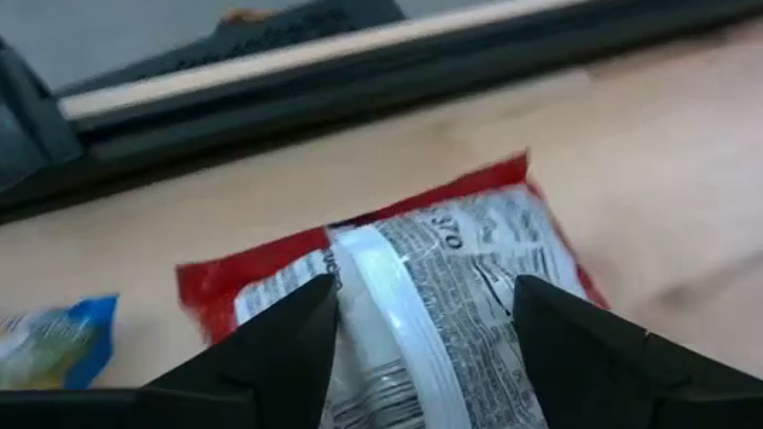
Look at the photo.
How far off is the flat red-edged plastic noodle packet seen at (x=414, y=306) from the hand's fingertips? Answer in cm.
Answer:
0.6 centimetres
